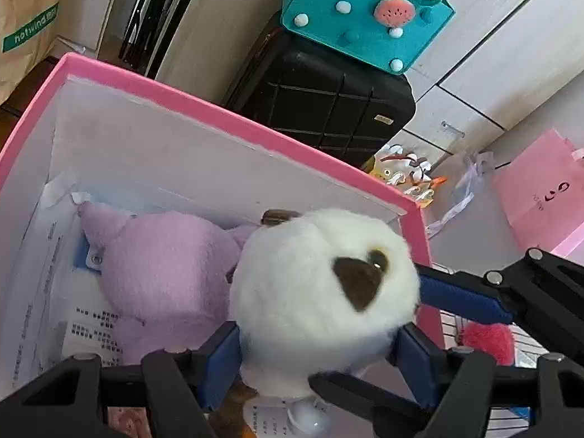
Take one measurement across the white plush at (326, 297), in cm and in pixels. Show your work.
Actual size ≈ 6.8 cm
Endpoints: (239, 327), (414, 268)
Apparent size = √((414 - 239)² + (327 - 268)²) = 185 px
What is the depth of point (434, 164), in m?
1.338
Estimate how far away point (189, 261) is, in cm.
19.4
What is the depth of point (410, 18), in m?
0.687
